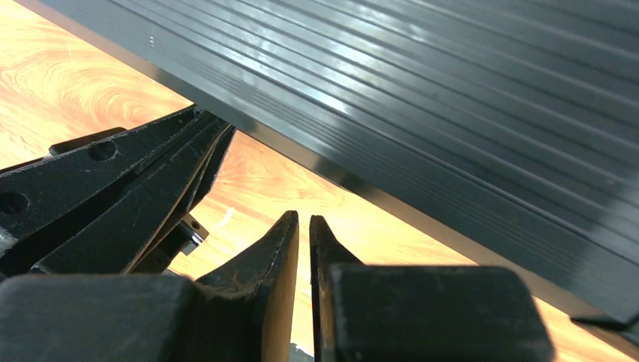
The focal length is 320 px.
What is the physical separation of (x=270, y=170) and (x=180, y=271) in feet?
0.648

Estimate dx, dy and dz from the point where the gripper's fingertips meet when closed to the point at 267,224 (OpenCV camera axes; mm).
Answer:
(-30, 16, 91)

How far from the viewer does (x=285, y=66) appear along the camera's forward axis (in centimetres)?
9.4

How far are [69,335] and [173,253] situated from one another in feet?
0.458

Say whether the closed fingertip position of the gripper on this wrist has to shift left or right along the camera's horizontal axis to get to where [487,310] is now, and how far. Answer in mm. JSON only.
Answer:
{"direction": "right", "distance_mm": 23}

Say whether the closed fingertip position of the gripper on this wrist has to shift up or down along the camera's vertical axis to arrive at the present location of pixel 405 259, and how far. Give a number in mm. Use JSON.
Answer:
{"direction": "down", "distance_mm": 30}

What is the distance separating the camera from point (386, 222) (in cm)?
18.8

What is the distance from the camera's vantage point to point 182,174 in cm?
13.3

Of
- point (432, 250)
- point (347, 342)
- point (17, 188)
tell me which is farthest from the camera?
point (432, 250)

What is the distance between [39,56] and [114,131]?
0.221 m

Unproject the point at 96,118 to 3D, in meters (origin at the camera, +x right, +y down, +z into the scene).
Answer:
(-0.203, -0.056, 0.296)

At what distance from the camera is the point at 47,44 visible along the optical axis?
286 mm

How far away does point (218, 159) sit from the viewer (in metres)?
0.181

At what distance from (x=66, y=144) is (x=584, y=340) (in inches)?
10.39

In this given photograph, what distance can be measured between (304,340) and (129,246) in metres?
0.212

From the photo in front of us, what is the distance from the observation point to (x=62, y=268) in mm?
98

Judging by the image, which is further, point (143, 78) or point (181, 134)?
point (143, 78)

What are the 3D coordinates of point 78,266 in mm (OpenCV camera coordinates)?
(-75, 28, 101)

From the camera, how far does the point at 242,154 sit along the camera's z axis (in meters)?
0.223

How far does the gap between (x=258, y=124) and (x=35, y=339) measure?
8.2 cm

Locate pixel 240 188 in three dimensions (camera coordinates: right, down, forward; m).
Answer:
(-0.055, 0.007, 0.238)

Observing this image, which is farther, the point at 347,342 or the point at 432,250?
the point at 432,250

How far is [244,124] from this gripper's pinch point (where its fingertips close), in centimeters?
5.6

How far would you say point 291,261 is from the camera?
116 millimetres

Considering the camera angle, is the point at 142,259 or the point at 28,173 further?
the point at 142,259

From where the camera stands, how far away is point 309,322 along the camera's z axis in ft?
0.876

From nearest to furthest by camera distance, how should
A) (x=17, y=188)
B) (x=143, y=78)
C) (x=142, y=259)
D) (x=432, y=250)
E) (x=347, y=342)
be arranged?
(x=347, y=342) < (x=17, y=188) < (x=142, y=259) < (x=432, y=250) < (x=143, y=78)
